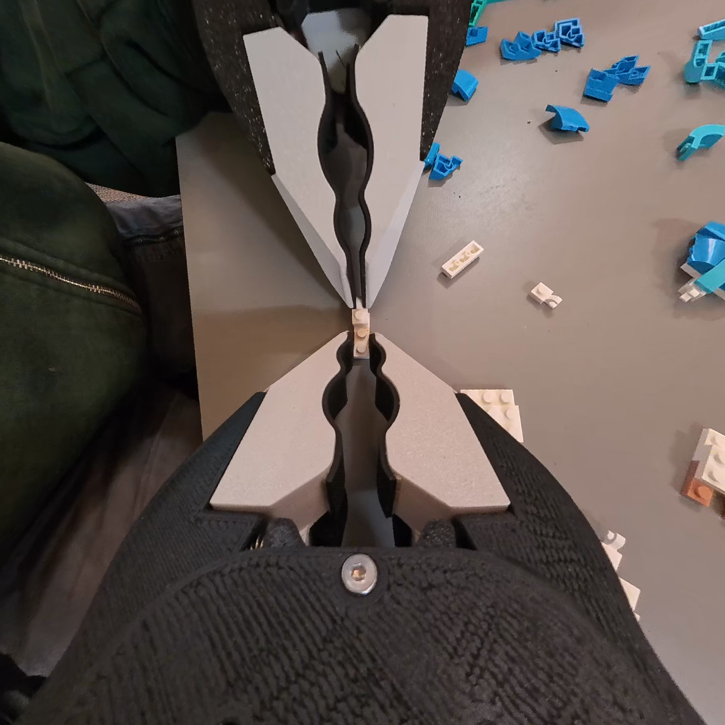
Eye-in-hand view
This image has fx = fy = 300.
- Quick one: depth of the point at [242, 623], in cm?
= 4.5
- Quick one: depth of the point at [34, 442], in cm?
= 17.2
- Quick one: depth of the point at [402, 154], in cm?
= 11.9
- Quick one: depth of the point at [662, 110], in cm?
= 18.9
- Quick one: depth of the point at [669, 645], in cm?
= 11.4
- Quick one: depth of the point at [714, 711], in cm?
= 10.8
